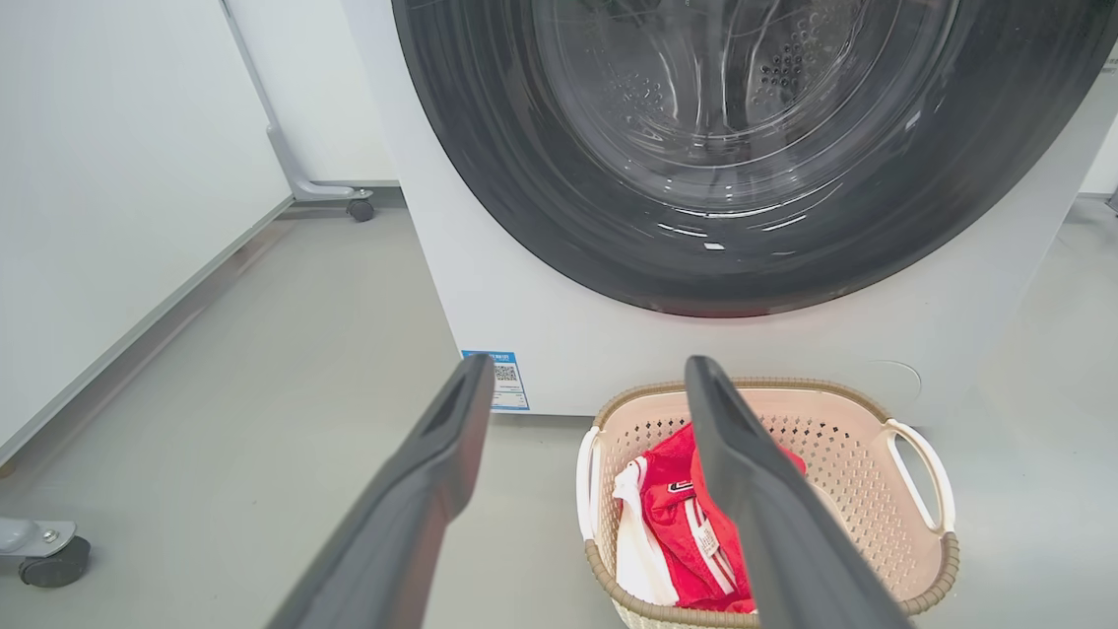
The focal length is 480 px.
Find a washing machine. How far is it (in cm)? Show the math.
Location: (745, 144)
Edge pixels: (402, 184), (1079, 184)
Size in the image = 1079 - 402 = 677 px
True size ≈ 56.5 cm
Distance from the camera = focal length * true size / size in the image = 480 * 56.5 / 677 = 40.1 cm
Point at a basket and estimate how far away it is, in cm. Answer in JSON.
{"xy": [828, 425], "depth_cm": 48.4}
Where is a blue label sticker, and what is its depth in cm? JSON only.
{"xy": [508, 385], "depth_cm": 59.0}
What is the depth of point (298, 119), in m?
1.015
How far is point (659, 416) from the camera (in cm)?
49.2
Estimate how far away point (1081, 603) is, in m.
0.429
